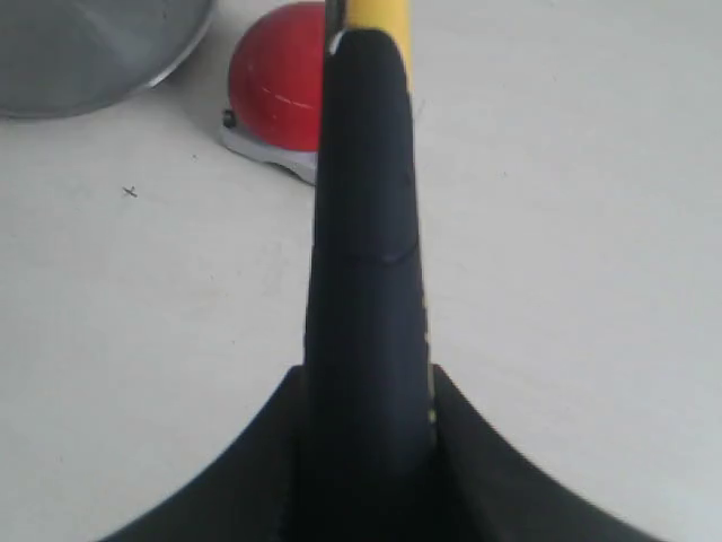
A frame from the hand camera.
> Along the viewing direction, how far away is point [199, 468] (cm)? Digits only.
28.1
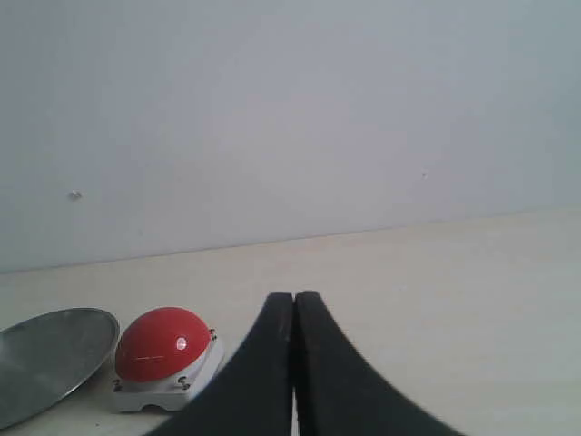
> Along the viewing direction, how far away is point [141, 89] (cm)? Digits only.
62.9
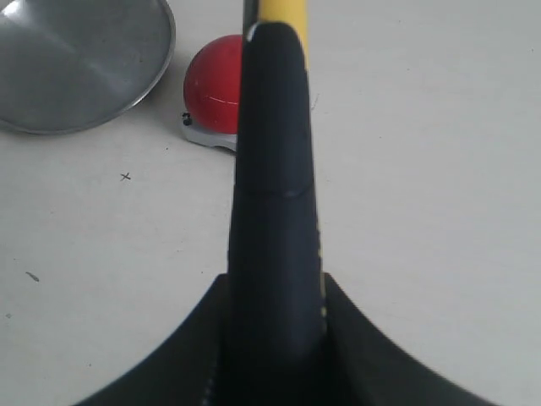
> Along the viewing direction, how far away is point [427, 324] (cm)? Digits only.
29.5
